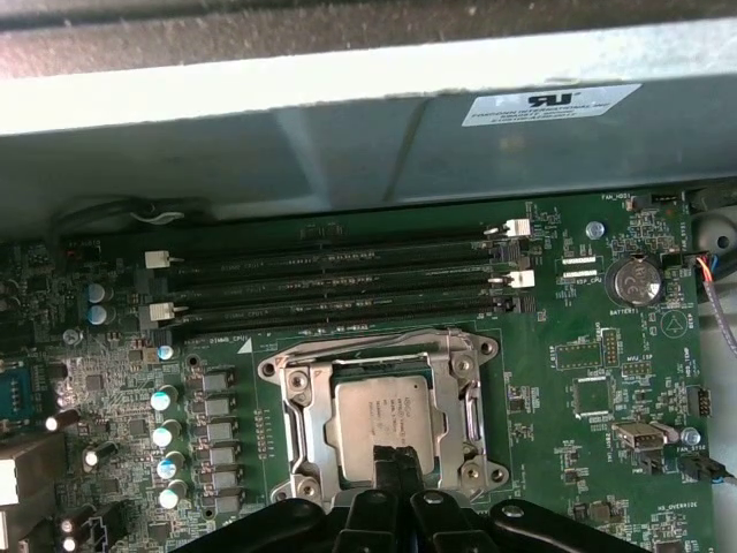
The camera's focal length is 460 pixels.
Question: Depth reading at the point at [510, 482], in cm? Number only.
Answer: 19.8

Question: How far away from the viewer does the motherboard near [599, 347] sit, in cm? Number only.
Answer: 19.9

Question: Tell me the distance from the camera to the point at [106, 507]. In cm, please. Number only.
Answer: 18.9

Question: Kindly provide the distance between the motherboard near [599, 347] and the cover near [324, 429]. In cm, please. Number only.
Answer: 12.4

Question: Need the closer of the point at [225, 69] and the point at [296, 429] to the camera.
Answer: point at [225, 69]

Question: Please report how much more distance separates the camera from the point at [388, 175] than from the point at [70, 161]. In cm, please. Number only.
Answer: 3.1

